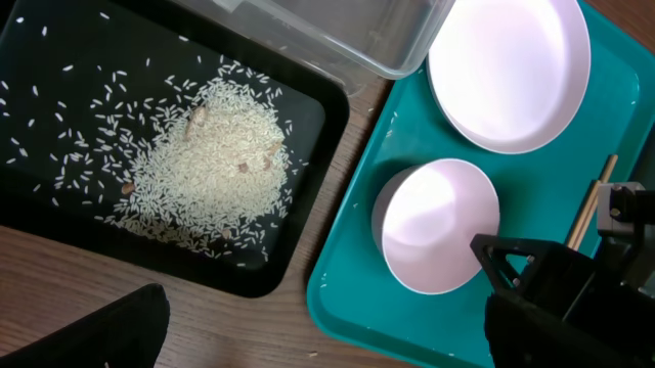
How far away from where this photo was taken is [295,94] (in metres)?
0.297

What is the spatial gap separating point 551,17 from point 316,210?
1.049 feet

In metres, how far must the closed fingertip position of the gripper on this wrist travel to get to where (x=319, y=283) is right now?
0.229

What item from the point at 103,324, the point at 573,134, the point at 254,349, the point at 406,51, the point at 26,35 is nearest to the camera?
the point at 103,324

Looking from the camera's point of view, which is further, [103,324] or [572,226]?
[572,226]

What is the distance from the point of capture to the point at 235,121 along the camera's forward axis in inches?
11.24

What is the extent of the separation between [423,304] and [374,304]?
0.055m

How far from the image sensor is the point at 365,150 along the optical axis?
1.005 ft

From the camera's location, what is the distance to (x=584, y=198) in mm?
384

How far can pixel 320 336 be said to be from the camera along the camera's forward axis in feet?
1.073

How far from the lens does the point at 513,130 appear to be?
0.349m

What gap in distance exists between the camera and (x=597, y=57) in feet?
1.221

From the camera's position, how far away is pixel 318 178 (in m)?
0.300

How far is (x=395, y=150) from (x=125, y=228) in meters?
0.249

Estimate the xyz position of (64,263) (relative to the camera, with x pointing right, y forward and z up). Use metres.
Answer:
(-0.215, 0.268, -0.064)

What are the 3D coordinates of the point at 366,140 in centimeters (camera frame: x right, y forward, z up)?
(3.7, 31.9, 4.3)

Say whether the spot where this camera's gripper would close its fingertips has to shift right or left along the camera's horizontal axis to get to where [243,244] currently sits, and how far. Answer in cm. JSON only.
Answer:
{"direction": "left", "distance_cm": 7.6}

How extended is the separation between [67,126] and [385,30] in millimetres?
281

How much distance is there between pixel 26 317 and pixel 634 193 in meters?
0.473

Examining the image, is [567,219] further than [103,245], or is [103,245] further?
[567,219]

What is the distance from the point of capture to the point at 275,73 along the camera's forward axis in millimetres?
285

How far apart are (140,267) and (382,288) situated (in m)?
0.224

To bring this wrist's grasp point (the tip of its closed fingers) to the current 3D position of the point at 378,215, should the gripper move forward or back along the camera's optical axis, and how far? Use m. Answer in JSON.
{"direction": "forward", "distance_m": 0.207}

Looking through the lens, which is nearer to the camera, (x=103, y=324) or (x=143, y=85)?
(x=103, y=324)

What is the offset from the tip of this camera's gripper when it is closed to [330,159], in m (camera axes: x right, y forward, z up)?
(0.002, 0.201, 0.056)

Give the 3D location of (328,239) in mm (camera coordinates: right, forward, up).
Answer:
(-1, 305, -50)

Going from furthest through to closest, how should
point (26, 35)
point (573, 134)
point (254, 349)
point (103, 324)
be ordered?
point (573, 134)
point (254, 349)
point (26, 35)
point (103, 324)
